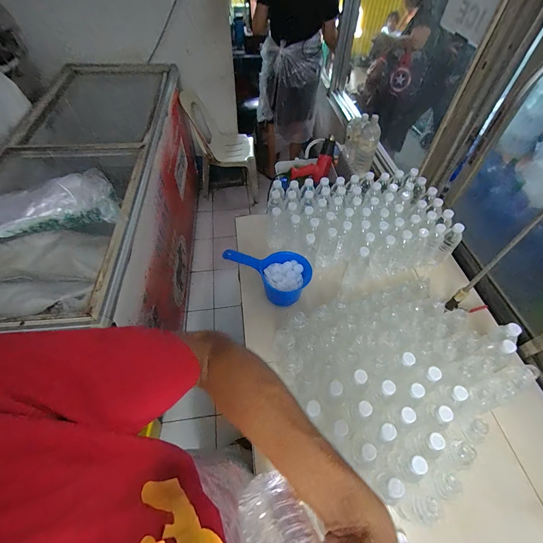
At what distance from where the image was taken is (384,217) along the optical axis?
895mm

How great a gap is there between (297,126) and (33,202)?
1851mm

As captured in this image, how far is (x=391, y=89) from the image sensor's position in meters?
1.959

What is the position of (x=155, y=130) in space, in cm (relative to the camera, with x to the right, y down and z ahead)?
(-57.5, -70.2, 139.8)

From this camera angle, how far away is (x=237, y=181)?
242.8 centimetres

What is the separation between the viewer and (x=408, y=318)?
2.290ft

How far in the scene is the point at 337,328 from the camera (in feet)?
2.204

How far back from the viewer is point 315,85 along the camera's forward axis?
6.596 ft

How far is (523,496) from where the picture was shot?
671 millimetres

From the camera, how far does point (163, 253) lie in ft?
4.397

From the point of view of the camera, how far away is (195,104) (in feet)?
6.786

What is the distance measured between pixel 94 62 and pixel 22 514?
2327 millimetres

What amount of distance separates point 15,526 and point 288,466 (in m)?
0.199

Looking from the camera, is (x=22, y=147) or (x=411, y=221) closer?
(x=411, y=221)

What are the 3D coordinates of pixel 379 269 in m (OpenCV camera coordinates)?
(0.358, -0.006, 0.936)

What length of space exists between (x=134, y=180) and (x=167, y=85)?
0.953m

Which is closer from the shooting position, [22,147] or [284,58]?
[22,147]

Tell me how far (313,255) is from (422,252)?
353 millimetres

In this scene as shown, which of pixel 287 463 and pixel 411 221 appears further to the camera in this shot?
pixel 411 221

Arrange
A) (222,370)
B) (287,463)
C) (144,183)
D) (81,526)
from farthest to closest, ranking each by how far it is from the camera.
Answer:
(144,183) → (222,370) → (287,463) → (81,526)

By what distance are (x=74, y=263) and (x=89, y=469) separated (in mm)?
1271

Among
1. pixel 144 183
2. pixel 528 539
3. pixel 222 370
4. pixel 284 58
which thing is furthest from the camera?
pixel 284 58

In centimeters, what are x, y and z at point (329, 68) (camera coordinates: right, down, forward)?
(43.7, -151.8, 210.9)
